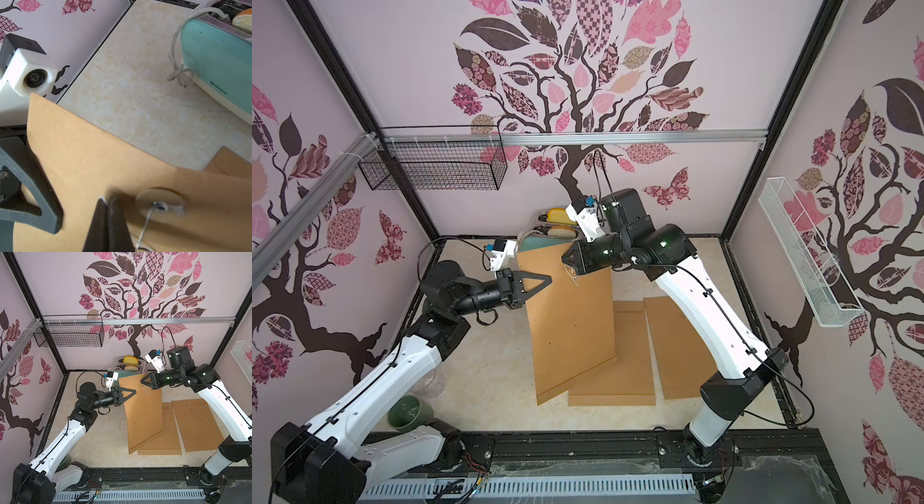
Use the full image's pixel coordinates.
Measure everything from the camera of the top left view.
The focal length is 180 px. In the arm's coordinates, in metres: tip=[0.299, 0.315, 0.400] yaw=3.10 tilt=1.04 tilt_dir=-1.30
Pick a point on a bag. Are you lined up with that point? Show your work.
Bag: at (92, 152)
Spot straight below the gripper: (184, 211)
Gap right in the picture ≈ -0.005 m
Gap up in the picture ≈ 0.027 m
Picture right, in the arm's axes = (cos(yaw), sin(yaw)) = (cos(3.10), sin(3.10)) = (-0.999, 0.042)
Picture up, in the arm's axes = (-sin(yaw), cos(yaw)) = (-0.042, -0.999)
Move = gap right × picture right + gap up × picture up = -0.005 × (-0.999, 0.042) + 0.027 × (-0.042, -0.999) = (0.004, -0.027) m
Goal = tip + move = (0.299, 0.315) + (0.004, -0.027) = (0.303, 0.288) m
Distance to move = √(0.004² + (-0.027)²) = 0.027 m
Lined up (within 0.02 m)? 0.027 ≥ 0.02, so no
